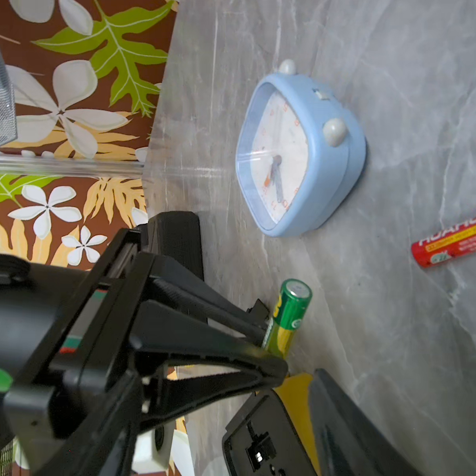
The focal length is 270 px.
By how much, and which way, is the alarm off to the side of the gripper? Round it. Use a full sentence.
The left-right offset of the alarm with respect to the end effector is 5 cm to the right.

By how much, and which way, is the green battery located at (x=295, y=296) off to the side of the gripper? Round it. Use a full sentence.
The left-right offset of the green battery with respect to the end effector is 3 cm to the right.

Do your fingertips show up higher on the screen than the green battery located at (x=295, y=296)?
No.

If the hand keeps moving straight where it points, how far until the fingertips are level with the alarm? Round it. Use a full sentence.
The remaining forward travel before the fingers are even with the alarm is 12 cm.

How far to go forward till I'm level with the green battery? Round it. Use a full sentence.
For the fingertips to be even with the green battery, the arm must advance 3 cm.

